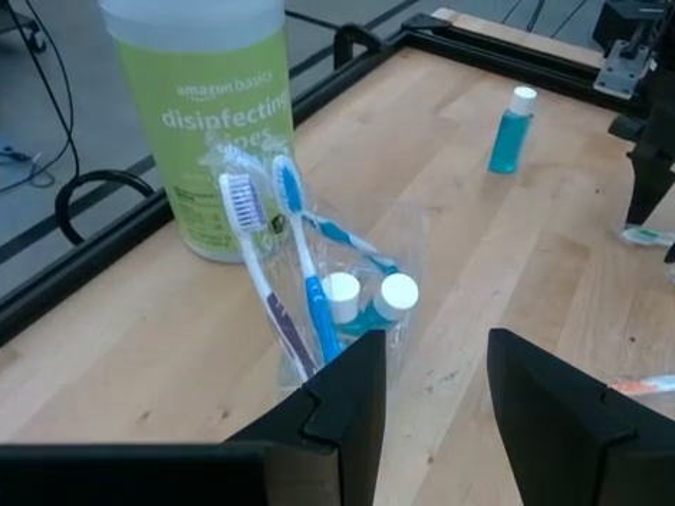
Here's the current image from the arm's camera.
Please say if the toothbrush at (236,184) is on the left or right of the tool.
(a) left
(b) right
(a) left
Estimate how much forward motion is left before the fingertips come level with the toothbrush at (236,184).
(a) 0.229 metres
(b) 0.129 metres
(c) 0.073 metres
(b) 0.129 metres
Which direction, left or right, aligns the end effector with the small teal bottle at (520,114)?
(a) right
(b) left
(a) right
How far forward, along the gripper's axis, is the small teal bottle at (520,114) from the tips of the jaws?
(a) 0.385 metres
(b) 0.602 metres
(a) 0.385 metres
